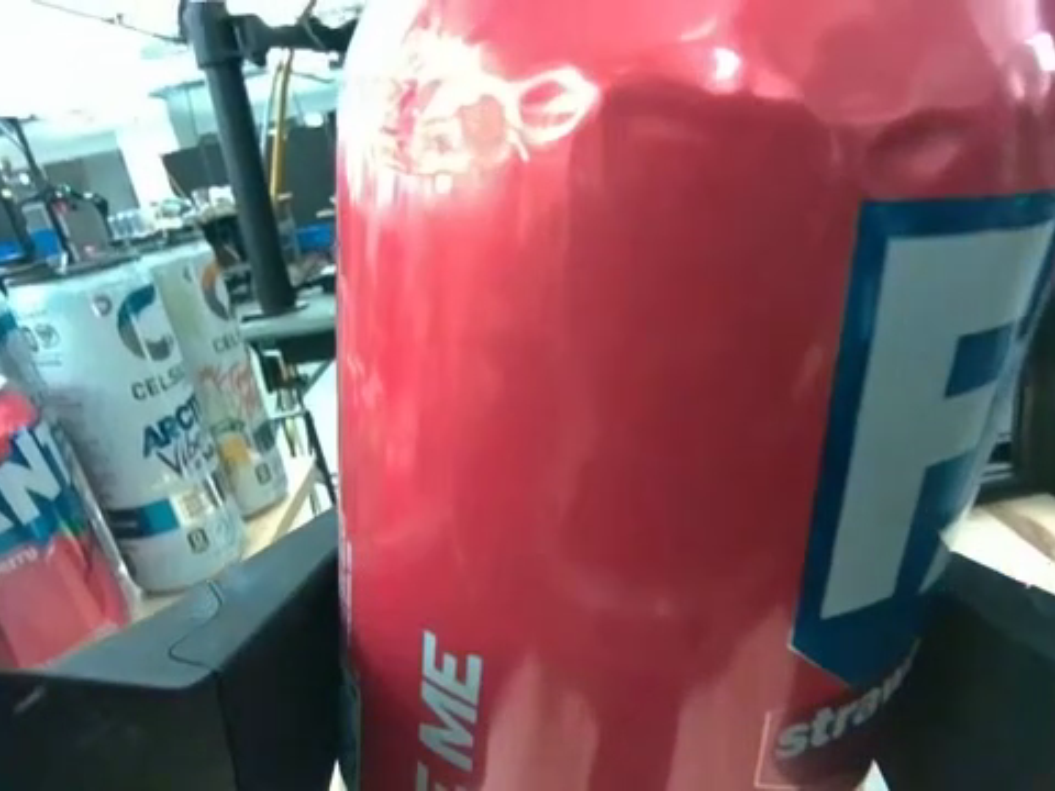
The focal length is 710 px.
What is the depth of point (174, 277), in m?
0.341
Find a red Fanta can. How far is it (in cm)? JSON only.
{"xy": [700, 374], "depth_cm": 5.2}
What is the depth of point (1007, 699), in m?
0.065
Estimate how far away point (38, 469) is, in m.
0.271
